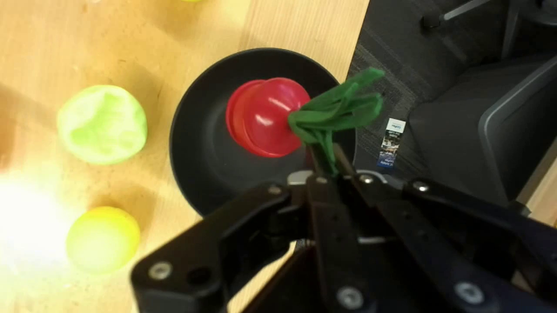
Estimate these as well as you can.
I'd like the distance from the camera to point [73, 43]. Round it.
The camera is 29cm from point [73, 43].
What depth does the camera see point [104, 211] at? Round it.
Its depth is about 28cm.
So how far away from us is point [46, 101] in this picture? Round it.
About 29cm.
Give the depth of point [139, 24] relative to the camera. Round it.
It's 30cm away.
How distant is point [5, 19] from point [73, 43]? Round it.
roughly 5cm
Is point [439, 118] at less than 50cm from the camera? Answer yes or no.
no
